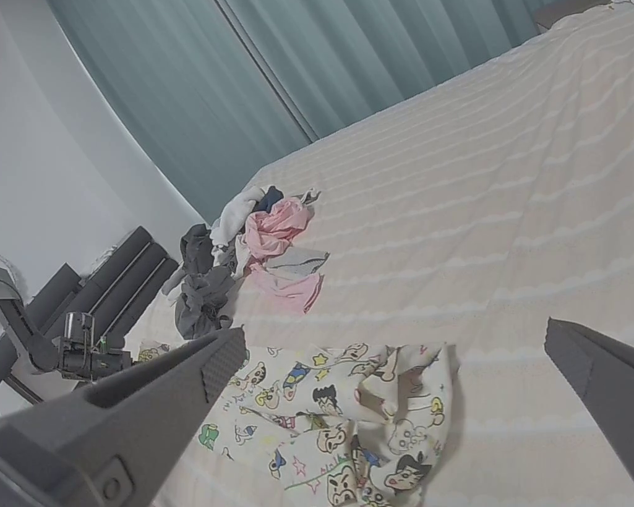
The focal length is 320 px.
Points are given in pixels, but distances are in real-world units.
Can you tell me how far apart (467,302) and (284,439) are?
0.306 meters

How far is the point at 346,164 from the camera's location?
3.500 ft

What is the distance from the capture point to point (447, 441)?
304 mm

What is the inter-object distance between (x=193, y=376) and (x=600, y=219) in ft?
1.453

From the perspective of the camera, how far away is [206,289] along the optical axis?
0.797 metres

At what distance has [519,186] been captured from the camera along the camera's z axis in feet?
1.496

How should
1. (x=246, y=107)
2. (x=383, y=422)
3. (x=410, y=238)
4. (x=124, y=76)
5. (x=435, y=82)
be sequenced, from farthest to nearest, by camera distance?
1. (x=124, y=76)
2. (x=246, y=107)
3. (x=435, y=82)
4. (x=410, y=238)
5. (x=383, y=422)

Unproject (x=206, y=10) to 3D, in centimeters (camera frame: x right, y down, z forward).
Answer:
(-71.6, -133.1, 149.3)

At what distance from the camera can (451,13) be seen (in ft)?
3.531

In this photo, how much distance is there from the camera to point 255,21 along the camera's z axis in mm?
1455

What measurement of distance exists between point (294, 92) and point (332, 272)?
1418mm

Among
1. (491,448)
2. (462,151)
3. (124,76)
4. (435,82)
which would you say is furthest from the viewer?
(124,76)

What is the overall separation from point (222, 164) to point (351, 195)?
1770mm

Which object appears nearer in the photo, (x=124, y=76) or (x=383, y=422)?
(x=383, y=422)

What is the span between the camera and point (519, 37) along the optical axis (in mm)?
1063

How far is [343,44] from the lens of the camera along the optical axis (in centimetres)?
137.9

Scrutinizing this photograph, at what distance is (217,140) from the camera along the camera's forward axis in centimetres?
219.4

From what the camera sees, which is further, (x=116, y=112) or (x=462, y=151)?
(x=116, y=112)

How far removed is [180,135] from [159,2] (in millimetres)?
984

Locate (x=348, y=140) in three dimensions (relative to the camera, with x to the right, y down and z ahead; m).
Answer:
(0.120, -0.454, 1.245)

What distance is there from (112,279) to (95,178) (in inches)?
31.57

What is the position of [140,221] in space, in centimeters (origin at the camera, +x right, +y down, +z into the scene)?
(-149.7, -21.0, 261.5)

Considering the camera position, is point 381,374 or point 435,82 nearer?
point 381,374
